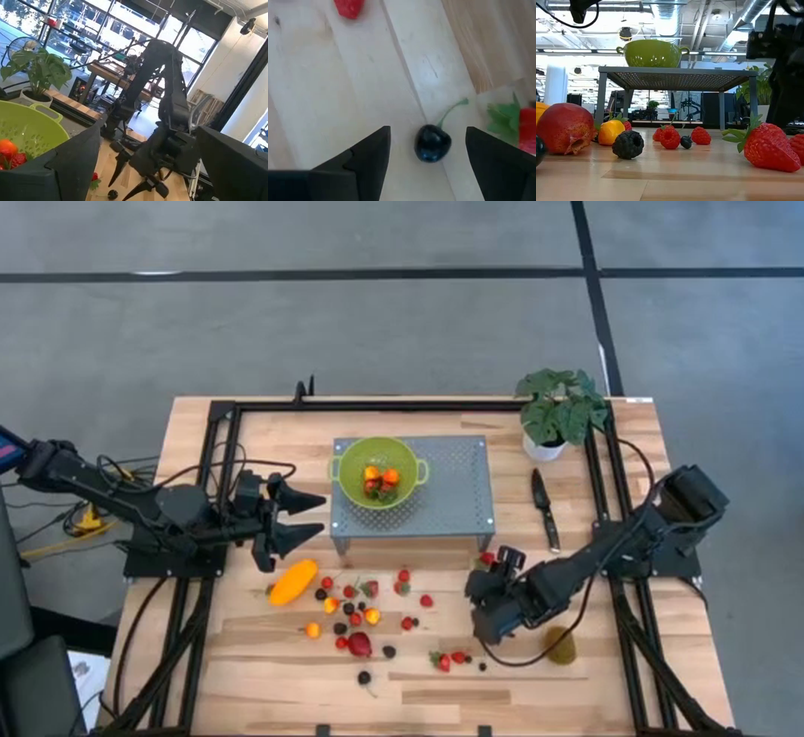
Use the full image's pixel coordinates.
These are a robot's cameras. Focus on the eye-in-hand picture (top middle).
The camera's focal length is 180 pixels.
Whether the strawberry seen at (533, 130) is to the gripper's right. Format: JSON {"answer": true}
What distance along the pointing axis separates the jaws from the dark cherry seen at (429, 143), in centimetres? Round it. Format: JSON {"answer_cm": 1}
